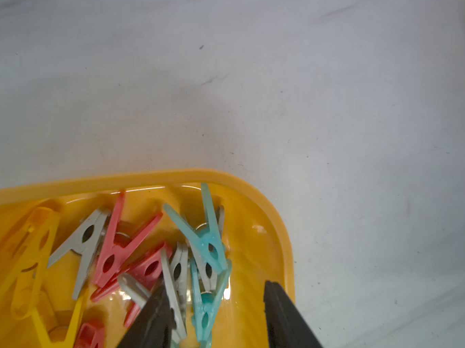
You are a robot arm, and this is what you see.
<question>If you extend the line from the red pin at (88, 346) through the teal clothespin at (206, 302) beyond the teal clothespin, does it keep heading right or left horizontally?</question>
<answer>right</answer>
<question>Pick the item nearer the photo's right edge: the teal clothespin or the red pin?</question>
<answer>the teal clothespin</answer>
